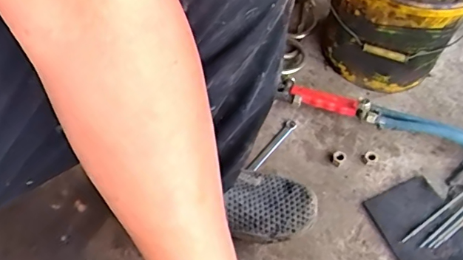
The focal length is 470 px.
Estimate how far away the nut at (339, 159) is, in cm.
78.6
